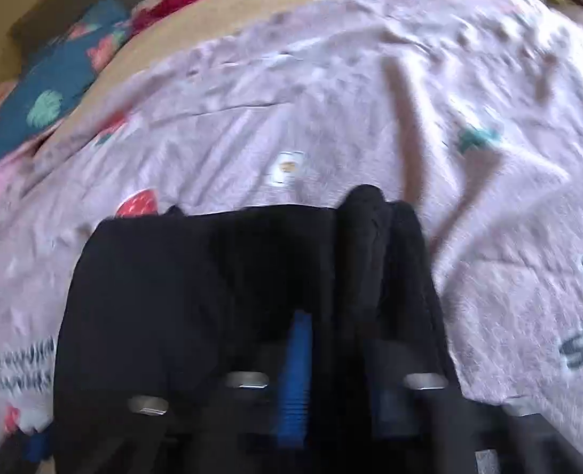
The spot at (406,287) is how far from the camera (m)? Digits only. 0.122
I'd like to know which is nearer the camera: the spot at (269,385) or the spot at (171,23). spot at (269,385)
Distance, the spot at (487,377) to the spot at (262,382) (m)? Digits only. 0.103
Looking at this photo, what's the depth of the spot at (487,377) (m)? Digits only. 0.116
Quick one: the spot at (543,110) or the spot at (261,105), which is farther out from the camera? spot at (261,105)
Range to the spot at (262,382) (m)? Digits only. 0.079
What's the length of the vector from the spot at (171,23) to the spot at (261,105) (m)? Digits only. 0.996
